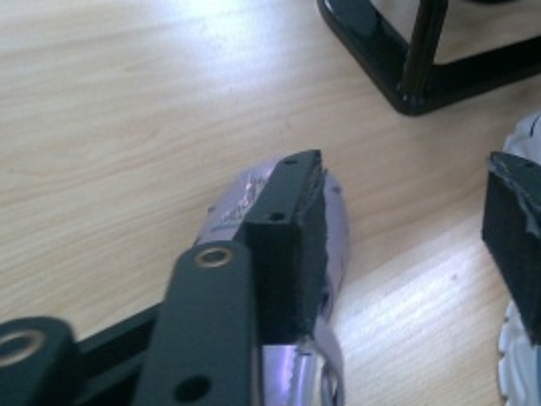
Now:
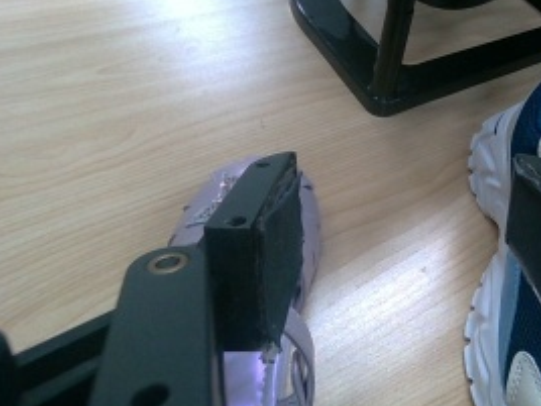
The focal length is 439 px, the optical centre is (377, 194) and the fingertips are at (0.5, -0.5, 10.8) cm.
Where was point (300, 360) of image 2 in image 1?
[330, 375]
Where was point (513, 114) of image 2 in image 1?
out of view
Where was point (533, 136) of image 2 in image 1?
out of view
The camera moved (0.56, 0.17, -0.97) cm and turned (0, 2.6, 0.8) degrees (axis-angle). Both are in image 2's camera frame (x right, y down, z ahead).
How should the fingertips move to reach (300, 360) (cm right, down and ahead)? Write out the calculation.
Match in image 1: (330, 375)
Lens distortion: small
With the camera's turn undone = (330, 375) rotated by (0, -2.6, -0.8) degrees = (312, 377)
Parallax in y = 377 - 360 = 17 px
Pixels from centre = 377 - 194 = 183 px
Depth = (focal length * move down - pixels from centre * move ahead) / parallax = (439 * 0.17 - 183 * (-0.97)) / 17 = (74.63 - (-177.51)) / 17 = 252.14 / 17 = 14.8 cm
Right of the camera = (x - centre x) * depth / focal length = (300 - 377) * 14.8 / 439 = -2.6 cm
Down from the camera = (y - centre y) * depth / focal length = (360 - 194) * 14.8 / 439 = 5.6 cm
Offset = (right, down, depth) - fingertips = (-2.6, 5.6, 14.8) - (0.5, -0.5, 10.8) = (-3.1, 6.1, 4.0) cm
Between the fingers? no
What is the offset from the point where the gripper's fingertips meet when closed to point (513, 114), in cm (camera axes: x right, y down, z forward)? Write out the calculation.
Match in image 1: out of view, so can't triangulate
Depth ≈ 26.2 cm
Right of the camera = (x - centre x) * depth / focal length = (513 - 377) * 26.2 / 439 = 8.1 cm
Down from the camera = (y - centre y) * depth / focal length = (114 - 194) * 26.2 / 439 = -4.8 cm
Offset = (right, down, depth) - fingertips = (8.1, -4.8, 26.2) - (0.5, -0.5, 10.8) = (7.6, -4.3, 15.4) cm
Between the fingers? no
